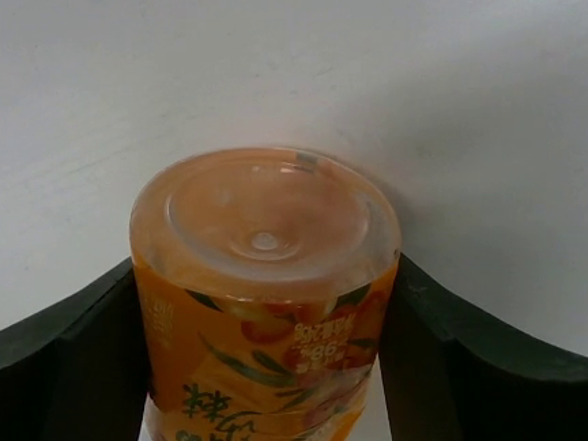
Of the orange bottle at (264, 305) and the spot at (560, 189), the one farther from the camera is the spot at (560, 189).
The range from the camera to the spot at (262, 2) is 145 millimeters.
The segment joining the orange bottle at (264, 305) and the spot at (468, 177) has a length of 68 millimeters.
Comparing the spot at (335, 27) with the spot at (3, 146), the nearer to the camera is the spot at (335, 27).
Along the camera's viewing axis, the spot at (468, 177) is 137 millimeters out.
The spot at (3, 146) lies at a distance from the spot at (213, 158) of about 128 millimeters.
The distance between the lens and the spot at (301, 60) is 146 millimeters.
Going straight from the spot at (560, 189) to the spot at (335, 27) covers 69 millimeters.
